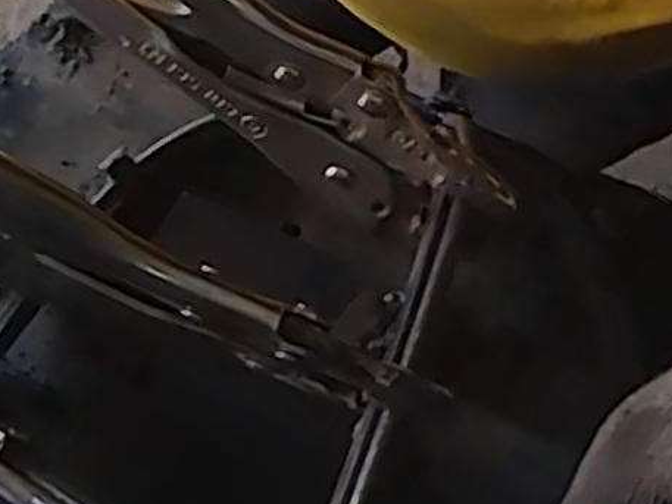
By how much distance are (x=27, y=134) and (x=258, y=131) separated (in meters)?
0.135

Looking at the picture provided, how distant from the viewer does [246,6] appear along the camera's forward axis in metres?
0.263

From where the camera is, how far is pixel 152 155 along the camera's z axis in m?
0.365

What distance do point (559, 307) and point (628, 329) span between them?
1.01 inches

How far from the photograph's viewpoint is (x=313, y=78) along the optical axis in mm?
270

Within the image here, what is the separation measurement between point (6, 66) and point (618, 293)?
0.251m

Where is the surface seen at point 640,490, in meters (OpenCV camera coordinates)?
(0.073, 0.057, 0.250)

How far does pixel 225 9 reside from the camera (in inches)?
10.38

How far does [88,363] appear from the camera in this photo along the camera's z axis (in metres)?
0.361

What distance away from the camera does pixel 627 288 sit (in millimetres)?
388

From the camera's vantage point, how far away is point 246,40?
0.879ft

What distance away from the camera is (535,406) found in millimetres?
384

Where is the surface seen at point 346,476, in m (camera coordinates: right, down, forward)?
(0.002, 0.058, 0.261)

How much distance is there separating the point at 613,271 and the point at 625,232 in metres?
0.016

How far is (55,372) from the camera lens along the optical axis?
1.184 feet

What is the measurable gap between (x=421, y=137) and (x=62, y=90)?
16.6cm

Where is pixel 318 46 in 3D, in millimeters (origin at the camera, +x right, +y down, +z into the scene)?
(-5, -56, 267)
